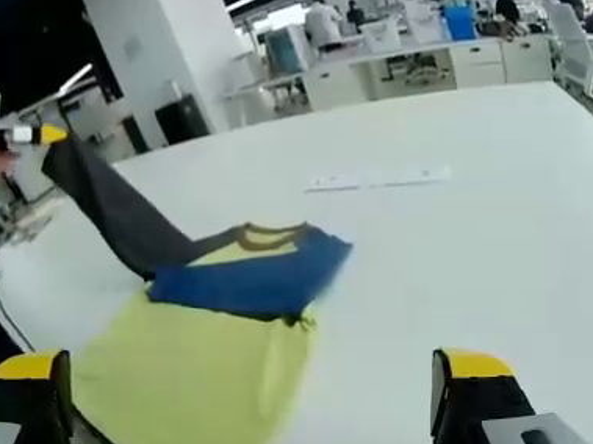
(1) The surface at (241, 113) vs the surface at (121, 360): is the first one nearer the camera?
Solution: no
(2) Distance of the surface at (50, 365) from the lens (cm)?
Solution: 7.7 cm
(3) how much further back is the surface at (412, 143) compared to the surface at (515, 282)
(Unit: cm)
Solution: 40.8 cm
